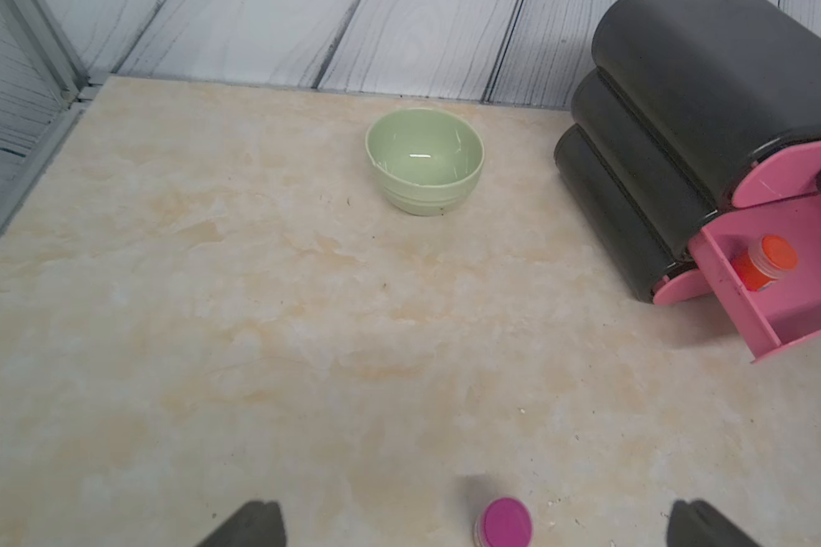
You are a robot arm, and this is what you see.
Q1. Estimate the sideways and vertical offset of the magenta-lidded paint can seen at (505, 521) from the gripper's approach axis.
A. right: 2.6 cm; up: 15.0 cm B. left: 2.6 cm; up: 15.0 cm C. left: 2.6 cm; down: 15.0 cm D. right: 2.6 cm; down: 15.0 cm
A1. D

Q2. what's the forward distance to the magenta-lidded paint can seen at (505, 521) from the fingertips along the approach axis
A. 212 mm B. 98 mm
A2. B

